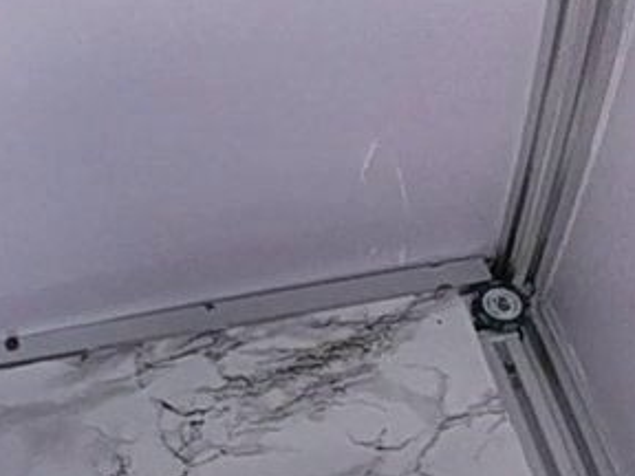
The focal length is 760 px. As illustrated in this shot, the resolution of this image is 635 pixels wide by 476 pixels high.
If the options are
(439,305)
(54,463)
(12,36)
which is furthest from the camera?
(439,305)

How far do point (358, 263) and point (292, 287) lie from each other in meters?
0.046

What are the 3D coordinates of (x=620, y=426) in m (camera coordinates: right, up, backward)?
(0.187, -0.109, -0.429)

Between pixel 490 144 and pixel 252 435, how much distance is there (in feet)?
0.718

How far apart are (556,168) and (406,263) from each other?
0.121 m

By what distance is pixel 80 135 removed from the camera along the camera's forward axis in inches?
14.75

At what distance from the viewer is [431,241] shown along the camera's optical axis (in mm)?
494

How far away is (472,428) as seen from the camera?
408 millimetres

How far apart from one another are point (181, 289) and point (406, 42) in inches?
8.11

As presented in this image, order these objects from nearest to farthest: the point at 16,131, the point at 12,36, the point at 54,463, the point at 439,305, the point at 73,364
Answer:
1. the point at 12,36
2. the point at 16,131
3. the point at 54,463
4. the point at 73,364
5. the point at 439,305

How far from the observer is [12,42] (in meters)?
0.328

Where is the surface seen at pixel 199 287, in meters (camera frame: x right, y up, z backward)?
(-0.074, -0.031, -0.475)

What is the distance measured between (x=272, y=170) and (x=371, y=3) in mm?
112

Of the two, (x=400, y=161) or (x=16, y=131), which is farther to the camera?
(x=400, y=161)

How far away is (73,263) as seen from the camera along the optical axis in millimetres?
434

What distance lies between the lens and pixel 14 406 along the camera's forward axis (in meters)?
0.414

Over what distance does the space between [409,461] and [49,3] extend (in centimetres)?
29.2

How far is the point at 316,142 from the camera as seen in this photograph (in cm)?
41.6

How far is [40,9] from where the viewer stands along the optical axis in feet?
1.056

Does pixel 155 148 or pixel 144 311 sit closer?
pixel 155 148

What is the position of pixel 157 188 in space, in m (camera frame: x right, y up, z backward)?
(-0.087, 0.028, -0.412)

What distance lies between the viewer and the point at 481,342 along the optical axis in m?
0.472
